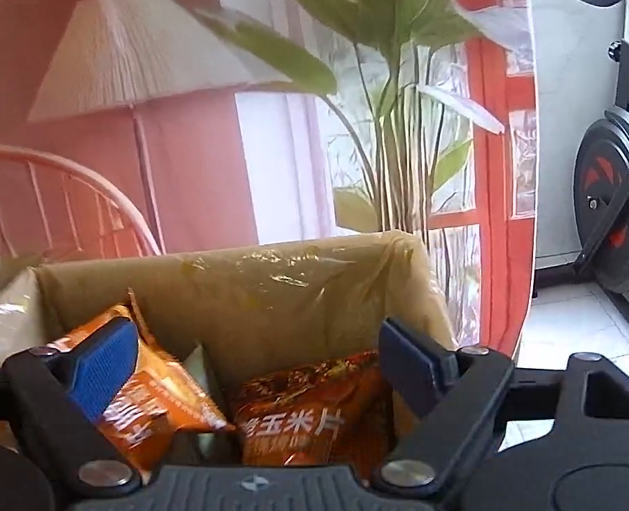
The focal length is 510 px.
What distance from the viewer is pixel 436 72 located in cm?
55.4

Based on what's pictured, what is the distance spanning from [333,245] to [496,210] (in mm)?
380

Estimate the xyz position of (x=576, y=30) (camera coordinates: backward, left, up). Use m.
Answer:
(-1.344, -0.839, 0.663)

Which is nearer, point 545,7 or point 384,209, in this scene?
point 384,209

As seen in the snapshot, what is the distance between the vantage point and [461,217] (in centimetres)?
63.0

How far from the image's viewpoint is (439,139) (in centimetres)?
58.3

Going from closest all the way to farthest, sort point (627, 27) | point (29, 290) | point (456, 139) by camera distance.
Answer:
1. point (29, 290)
2. point (456, 139)
3. point (627, 27)

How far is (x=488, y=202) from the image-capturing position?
638mm

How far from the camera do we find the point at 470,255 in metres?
0.651

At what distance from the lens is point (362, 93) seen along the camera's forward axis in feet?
1.794

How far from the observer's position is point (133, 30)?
45.8cm

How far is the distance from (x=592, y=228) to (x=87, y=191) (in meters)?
1.356

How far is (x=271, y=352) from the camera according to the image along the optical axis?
0.359 meters

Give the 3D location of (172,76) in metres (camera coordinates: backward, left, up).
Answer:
(-0.488, 0.144, 0.182)

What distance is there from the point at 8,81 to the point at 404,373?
0.508m

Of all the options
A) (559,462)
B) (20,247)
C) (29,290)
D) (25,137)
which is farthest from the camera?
(20,247)

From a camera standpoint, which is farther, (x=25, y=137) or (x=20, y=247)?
(x=20, y=247)

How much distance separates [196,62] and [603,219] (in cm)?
117.9

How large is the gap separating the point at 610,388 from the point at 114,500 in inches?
3.20

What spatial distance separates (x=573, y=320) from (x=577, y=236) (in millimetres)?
343

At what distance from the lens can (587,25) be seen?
1.330 meters

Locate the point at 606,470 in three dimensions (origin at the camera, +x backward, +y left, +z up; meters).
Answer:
(-0.056, -0.039, -0.029)

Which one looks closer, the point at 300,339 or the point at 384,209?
the point at 300,339
